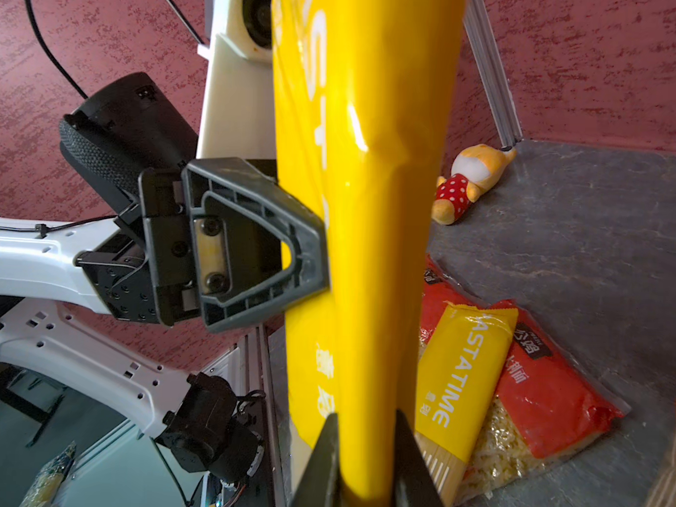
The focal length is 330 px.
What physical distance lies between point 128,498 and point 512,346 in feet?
2.167

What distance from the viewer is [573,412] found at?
0.273 metres

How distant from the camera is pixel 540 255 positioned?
462 mm

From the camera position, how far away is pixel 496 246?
1.729 feet

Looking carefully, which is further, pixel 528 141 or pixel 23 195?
pixel 528 141

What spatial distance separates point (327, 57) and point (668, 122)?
2.178 feet

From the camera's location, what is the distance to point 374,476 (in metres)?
0.068

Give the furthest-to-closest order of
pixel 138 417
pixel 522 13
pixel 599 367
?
1. pixel 522 13
2. pixel 138 417
3. pixel 599 367

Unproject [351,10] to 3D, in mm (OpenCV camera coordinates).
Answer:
(2, -36, 51)

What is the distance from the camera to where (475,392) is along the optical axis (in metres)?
0.316

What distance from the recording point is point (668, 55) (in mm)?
412

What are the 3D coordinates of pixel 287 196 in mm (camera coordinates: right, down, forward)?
(-17, -19, 114)

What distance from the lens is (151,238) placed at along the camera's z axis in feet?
0.426

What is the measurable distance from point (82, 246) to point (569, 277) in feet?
1.708

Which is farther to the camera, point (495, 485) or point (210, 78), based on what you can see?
point (495, 485)

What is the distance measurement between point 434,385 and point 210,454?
0.284 m

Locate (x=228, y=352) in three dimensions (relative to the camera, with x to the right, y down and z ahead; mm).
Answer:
(-240, 206, 760)

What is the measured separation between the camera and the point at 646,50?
431 millimetres

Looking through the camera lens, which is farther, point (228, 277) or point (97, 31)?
point (97, 31)

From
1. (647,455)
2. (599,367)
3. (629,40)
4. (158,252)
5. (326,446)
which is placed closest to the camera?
(326,446)

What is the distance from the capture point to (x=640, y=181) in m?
0.454

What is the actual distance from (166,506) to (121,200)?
50.4 centimetres

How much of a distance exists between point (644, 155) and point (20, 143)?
0.995 meters
